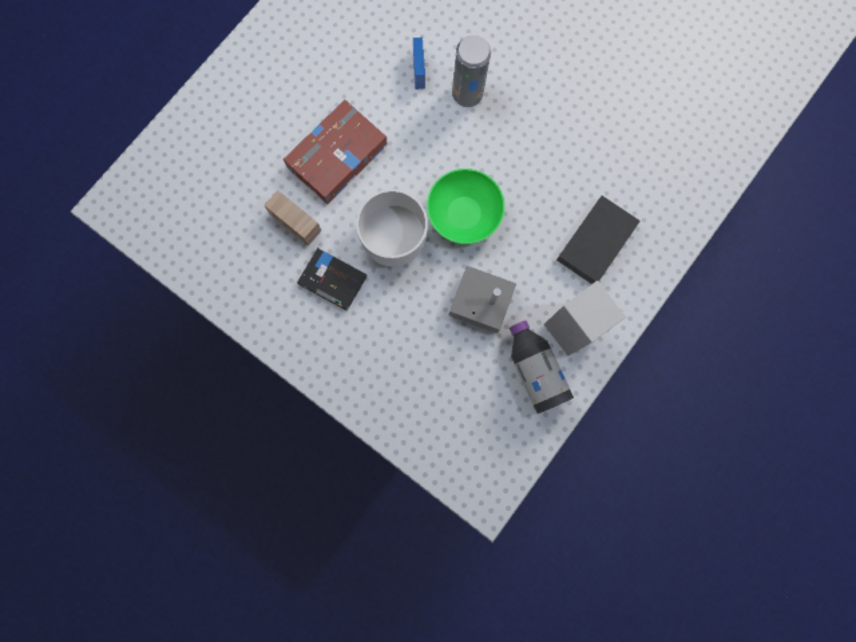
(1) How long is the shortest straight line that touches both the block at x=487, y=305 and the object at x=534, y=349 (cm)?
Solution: 1.2
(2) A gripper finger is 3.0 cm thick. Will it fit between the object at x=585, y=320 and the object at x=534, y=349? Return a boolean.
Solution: false
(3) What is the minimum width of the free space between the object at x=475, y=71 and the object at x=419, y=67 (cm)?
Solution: 4.5
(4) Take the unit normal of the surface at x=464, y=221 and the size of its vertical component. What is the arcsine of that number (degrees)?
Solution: 89
